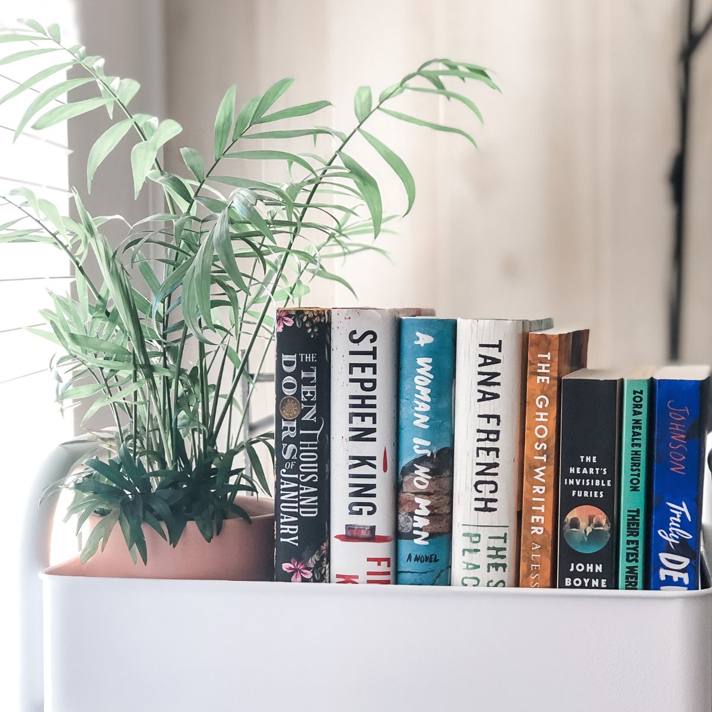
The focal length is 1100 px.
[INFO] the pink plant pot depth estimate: 0.694 m.
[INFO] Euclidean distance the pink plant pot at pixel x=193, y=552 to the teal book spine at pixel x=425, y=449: 0.161 m.
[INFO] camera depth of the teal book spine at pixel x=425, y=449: 0.687 m.
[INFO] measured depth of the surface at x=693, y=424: 0.649 m.
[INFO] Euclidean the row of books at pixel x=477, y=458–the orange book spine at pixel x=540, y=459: 0.038 m.
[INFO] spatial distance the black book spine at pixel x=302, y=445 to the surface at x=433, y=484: 0.086 m.
